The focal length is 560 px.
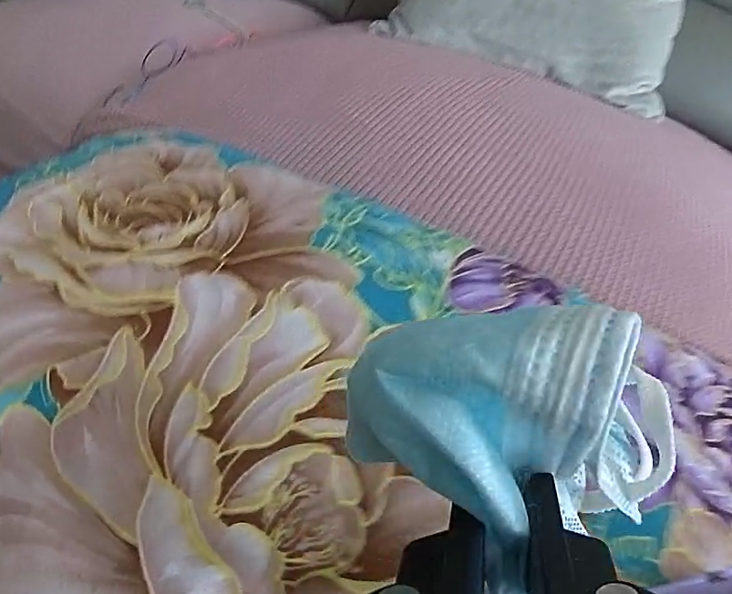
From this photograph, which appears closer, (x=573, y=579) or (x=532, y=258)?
(x=573, y=579)

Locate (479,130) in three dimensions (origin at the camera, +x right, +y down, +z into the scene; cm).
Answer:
(9.8, -15.3, 49.1)

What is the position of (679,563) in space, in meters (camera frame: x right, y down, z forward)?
(0.129, 0.114, 0.191)

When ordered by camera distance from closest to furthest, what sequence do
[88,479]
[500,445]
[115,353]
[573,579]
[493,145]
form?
[573,579] < [500,445] < [88,479] < [115,353] < [493,145]

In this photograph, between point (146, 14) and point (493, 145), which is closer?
point (493, 145)

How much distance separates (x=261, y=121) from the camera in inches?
18.30

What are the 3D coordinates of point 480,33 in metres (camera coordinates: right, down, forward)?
(0.132, -0.345, 0.661)

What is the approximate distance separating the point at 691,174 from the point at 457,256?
35.5 cm

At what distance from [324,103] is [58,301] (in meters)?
0.324

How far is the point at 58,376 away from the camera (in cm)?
22.6

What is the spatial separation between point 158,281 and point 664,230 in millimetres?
378

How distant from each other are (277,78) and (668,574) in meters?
0.539

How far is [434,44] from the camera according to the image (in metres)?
0.680

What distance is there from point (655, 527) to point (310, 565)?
149mm

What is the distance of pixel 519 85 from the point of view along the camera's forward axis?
1.970ft

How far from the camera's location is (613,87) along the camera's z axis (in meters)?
0.625

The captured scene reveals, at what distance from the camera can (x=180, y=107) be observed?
488mm

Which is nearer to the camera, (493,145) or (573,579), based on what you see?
(573,579)

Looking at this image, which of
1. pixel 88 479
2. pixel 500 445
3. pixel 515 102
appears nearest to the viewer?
pixel 500 445

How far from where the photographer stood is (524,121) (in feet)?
1.703

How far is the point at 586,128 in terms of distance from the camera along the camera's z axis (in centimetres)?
53.9

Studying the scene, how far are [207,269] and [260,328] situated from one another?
54 mm

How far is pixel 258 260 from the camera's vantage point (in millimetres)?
307
